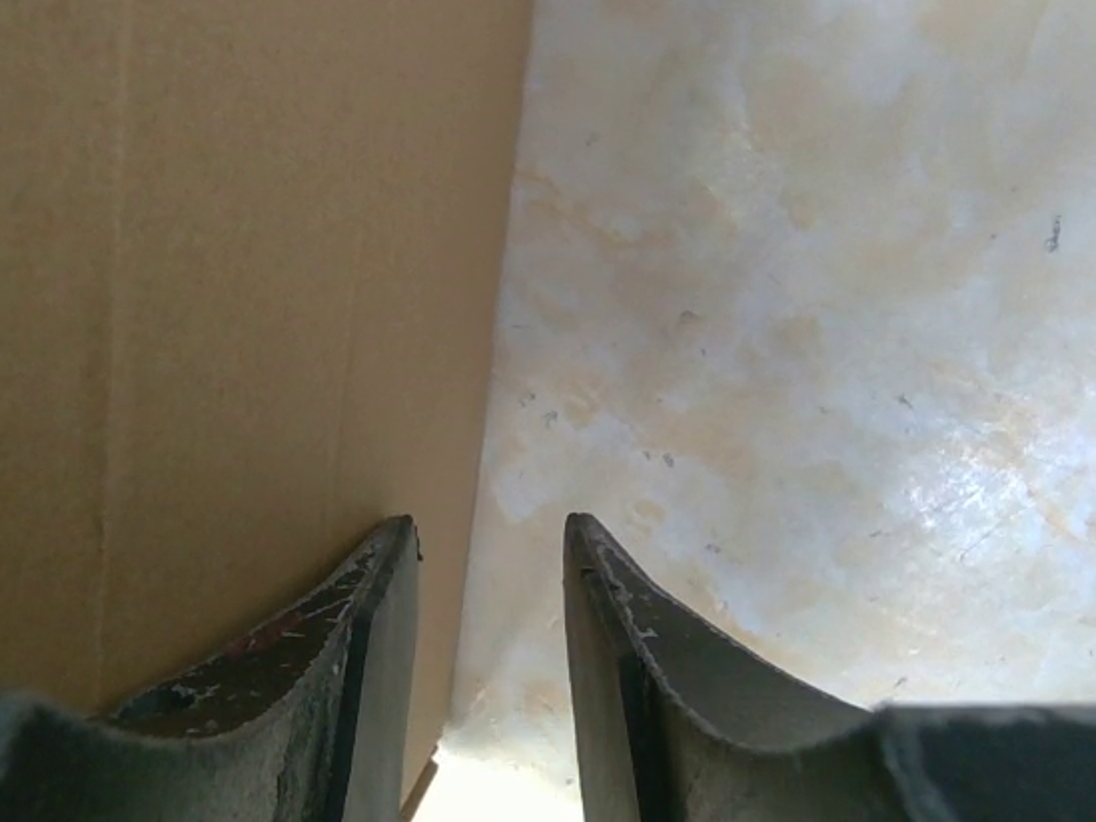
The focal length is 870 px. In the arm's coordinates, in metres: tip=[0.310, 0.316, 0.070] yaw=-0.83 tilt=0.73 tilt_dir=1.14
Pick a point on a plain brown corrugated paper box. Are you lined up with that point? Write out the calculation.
Plain brown corrugated paper box: pixel (92, 168)
Going straight down, the gripper lands at: (572, 457)
Error right in the image ≈ -0.015 m
Error up in the image ≈ 0.057 m
Image right, in the arm's axes = (cos(yaw), sin(yaw)) = (cos(-0.83), sin(-0.83)) = (0.675, -0.738)
Image up, in the arm's axes = (-sin(yaw), cos(yaw)) = (0.738, 0.675)
Move = error right × image right + error up × image up = -0.015 × (0.675, -0.738) + 0.057 × (0.738, 0.675) = (0.032, 0.050) m
New position = tip + move = (0.310, 0.316) + (0.032, 0.050) = (0.342, 0.366) m
Distance to move = √(0.032² + 0.050²) = 0.059 m
Lined up (within 0.02 m)? 0.059 ≥ 0.02, so no
